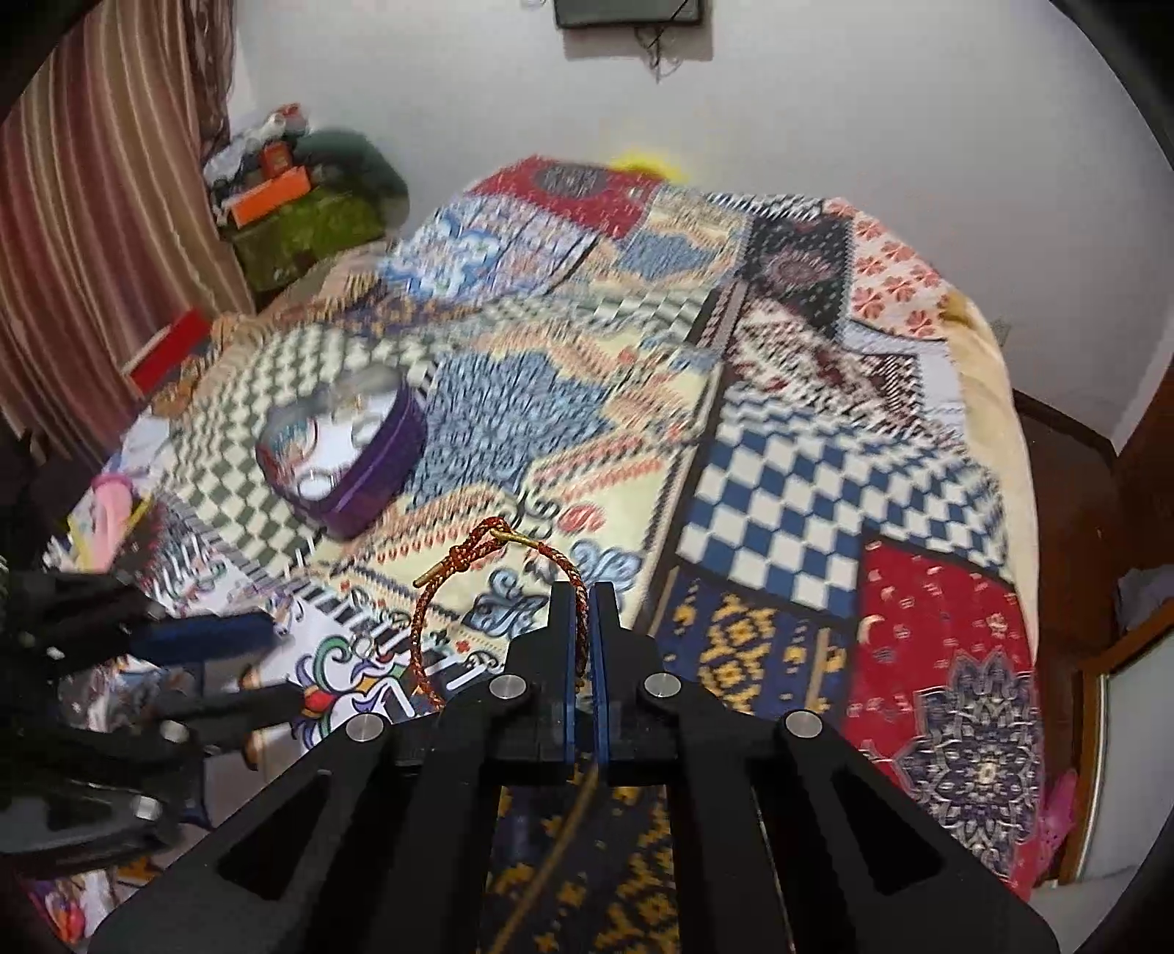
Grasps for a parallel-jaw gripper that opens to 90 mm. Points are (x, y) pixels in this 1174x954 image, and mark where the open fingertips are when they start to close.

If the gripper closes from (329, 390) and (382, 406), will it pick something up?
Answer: No

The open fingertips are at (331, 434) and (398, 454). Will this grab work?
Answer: Yes

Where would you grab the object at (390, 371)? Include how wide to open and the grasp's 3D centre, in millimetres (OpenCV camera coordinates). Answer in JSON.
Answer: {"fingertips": [[322, 427], [423, 454]], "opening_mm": 79, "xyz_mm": [-107, -24, 220]}

